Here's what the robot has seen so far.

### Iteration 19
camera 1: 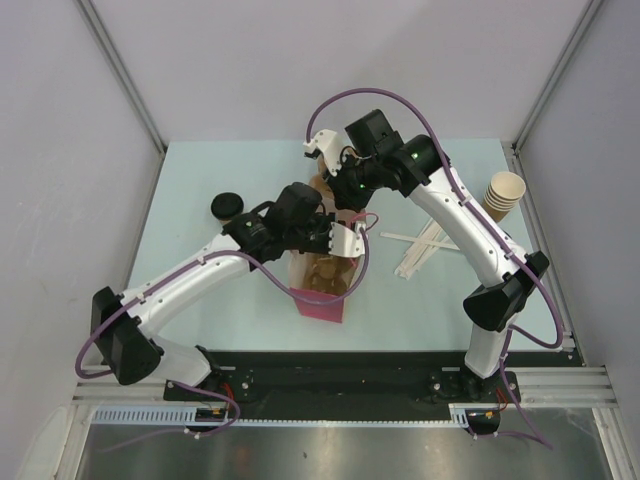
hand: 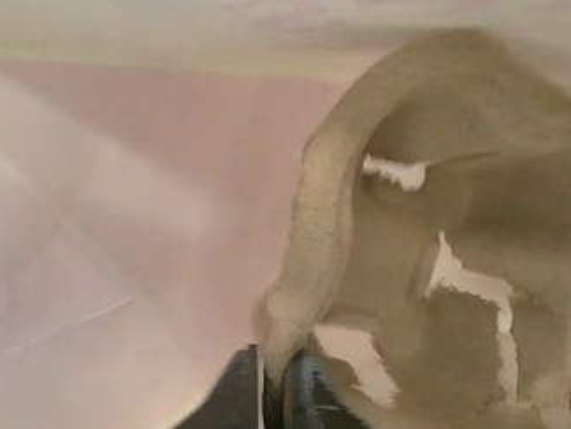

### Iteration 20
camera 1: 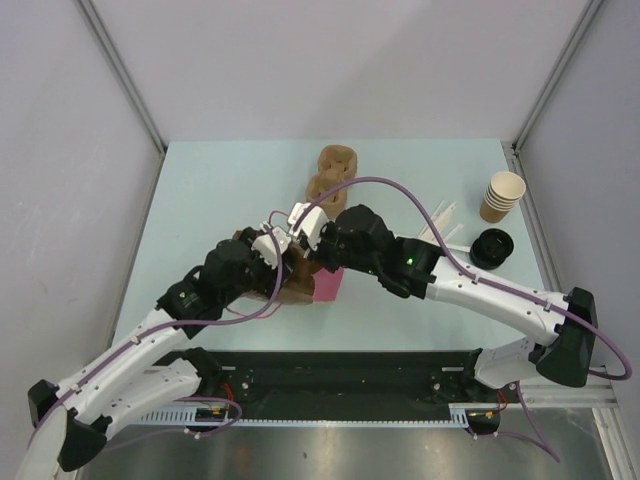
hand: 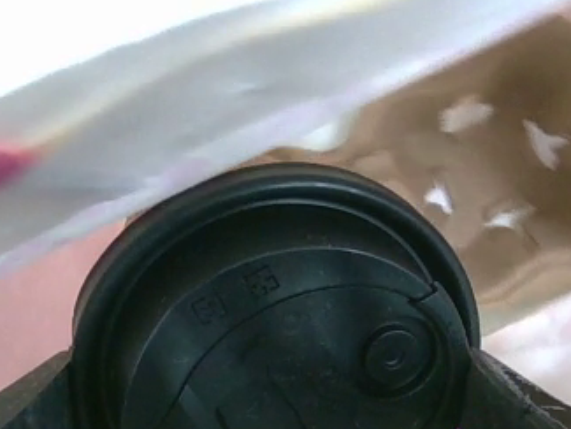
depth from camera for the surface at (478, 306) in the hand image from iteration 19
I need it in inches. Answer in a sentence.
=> The distance between the camera and the surface at (478, 306) in the hand image from iteration 19 comes out to 7.2 inches.
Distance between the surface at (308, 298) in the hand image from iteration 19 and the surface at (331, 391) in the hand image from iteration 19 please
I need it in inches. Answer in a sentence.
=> Taking depth into account, the surface at (308, 298) in the hand image from iteration 19 and the surface at (331, 391) in the hand image from iteration 19 are 0.7 inches apart.
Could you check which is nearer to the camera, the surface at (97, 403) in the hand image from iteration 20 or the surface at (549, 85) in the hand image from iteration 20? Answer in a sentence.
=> Comparing how far the surface at (97, 403) in the hand image from iteration 20 and the surface at (549, 85) in the hand image from iteration 20 are from the camera, the nearer is the surface at (97, 403) in the hand image from iteration 20.
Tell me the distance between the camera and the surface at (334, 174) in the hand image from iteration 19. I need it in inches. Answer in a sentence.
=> Measured from the camera, the surface at (334, 174) in the hand image from iteration 19 is 4.7 inches away.
